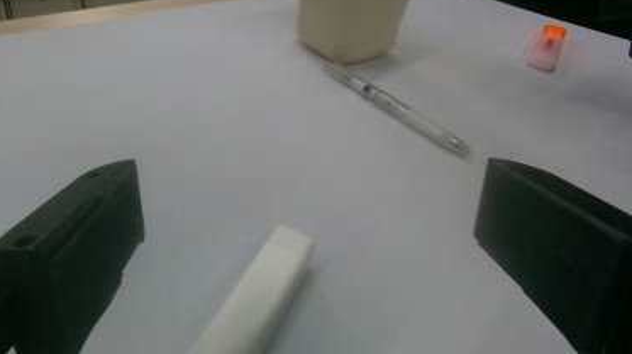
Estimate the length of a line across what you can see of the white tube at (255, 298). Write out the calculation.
Real span ≈ 2.0 cm
Edges: (237, 286), (280, 316)
Span in pixels = sqrt((280 - 237)^2 + (316 - 286)^2) = 52 px
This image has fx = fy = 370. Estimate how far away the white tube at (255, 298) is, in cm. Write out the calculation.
Depth = focal length * real span / span in pixels = 370 * 2.0 / 52 = 14.2 cm
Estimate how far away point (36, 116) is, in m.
0.256
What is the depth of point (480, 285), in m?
0.179
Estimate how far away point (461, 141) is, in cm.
25.4
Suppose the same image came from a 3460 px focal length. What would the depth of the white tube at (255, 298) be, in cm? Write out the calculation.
Depth = focal length * real span / span in pixels = 3460 * 2.0 / 52 = 133.1 cm
